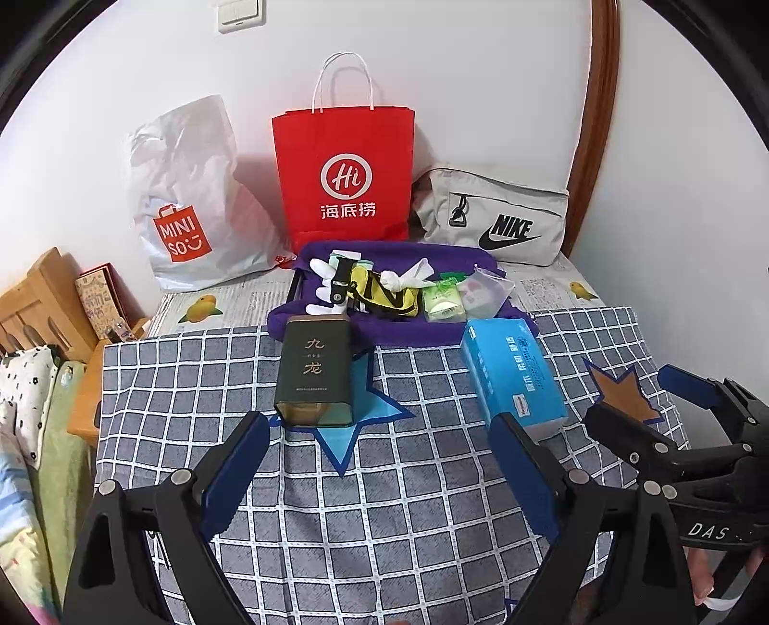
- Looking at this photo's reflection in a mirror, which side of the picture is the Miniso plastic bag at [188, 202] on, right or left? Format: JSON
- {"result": "right"}
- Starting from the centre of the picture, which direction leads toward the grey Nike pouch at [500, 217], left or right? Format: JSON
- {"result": "right"}
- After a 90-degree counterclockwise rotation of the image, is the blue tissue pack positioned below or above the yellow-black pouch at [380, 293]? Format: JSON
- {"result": "above"}
